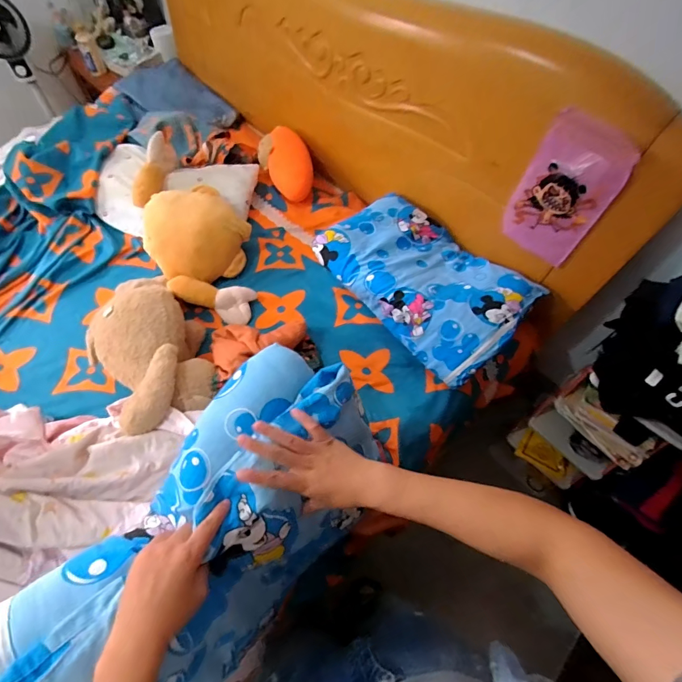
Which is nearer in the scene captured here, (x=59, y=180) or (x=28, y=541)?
(x=28, y=541)

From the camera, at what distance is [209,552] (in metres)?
0.394

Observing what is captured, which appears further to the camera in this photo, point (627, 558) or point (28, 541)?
point (28, 541)

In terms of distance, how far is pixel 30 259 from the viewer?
1183mm

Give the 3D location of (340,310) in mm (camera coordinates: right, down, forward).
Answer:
(1, -83, 1120)

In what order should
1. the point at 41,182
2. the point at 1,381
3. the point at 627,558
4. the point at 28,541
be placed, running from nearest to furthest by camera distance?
the point at 627,558, the point at 28,541, the point at 1,381, the point at 41,182

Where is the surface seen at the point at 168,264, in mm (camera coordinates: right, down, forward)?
(-487, -210, 1093)

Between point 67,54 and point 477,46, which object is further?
point 67,54

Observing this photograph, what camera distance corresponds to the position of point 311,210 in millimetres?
1316

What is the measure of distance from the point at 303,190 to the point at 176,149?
45.0 cm

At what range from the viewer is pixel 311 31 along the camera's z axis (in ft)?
3.792

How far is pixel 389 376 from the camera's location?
102.5cm

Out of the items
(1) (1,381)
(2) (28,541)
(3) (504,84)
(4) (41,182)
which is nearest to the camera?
(2) (28,541)

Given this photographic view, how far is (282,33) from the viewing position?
4.076 ft

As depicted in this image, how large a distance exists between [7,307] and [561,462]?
5.811 ft

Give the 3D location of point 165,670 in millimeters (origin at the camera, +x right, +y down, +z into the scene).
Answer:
(-188, 357, 394)

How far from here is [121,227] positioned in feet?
4.114

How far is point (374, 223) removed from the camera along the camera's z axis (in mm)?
1101

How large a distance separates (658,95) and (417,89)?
55.4 centimetres

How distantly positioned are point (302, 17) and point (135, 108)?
0.804m

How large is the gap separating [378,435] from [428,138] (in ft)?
2.686

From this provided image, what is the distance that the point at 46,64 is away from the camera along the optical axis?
1885 mm

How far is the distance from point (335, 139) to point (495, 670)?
4.566 feet
